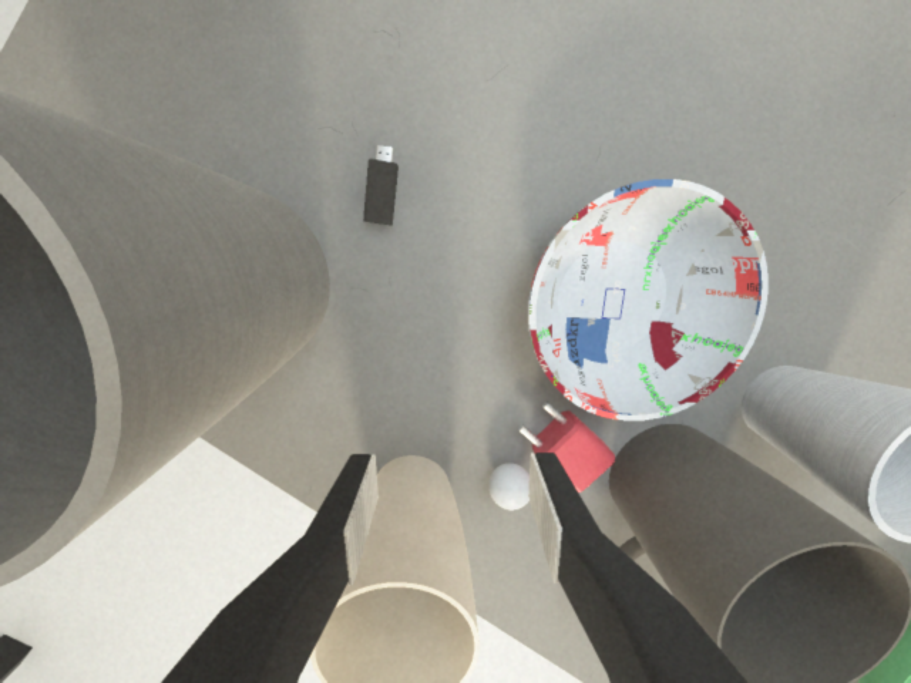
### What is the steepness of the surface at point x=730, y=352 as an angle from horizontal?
79 deg.

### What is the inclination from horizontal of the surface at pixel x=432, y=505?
86 deg.

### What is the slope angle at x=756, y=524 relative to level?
89 deg.

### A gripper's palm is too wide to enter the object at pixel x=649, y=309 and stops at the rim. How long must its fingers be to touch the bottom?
3.7 cm.

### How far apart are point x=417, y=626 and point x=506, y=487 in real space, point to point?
7.7 cm.

